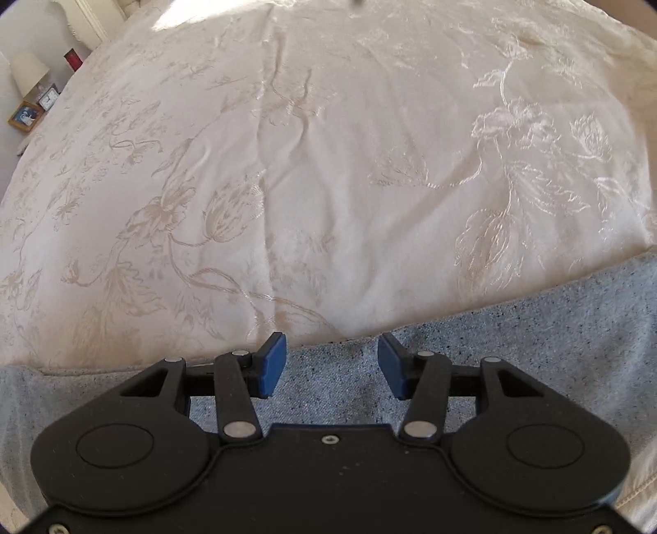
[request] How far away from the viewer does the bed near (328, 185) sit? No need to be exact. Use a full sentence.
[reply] The camera depth at the bed near (328, 185) is 204 mm.
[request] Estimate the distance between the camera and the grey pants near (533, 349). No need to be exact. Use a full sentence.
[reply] The grey pants near (533, 349) have a depth from the camera of 140 mm.
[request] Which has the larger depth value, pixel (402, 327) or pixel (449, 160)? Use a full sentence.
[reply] Of the two, pixel (402, 327) and pixel (449, 160), the farther is pixel (449, 160).
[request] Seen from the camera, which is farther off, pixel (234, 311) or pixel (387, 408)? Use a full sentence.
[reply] In this photo, of pixel (234, 311) and pixel (387, 408), the more distant one is pixel (234, 311).
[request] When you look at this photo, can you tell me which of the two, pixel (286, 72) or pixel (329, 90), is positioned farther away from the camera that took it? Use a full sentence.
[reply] In this photo, of pixel (286, 72) and pixel (329, 90), the more distant one is pixel (286, 72).
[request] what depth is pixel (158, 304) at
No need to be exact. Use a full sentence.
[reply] Pixel (158, 304) has a depth from the camera of 194 mm.
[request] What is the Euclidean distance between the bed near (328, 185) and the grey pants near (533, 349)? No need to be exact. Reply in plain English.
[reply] Straight-line distance, the bed near (328, 185) to the grey pants near (533, 349): 167 mm.
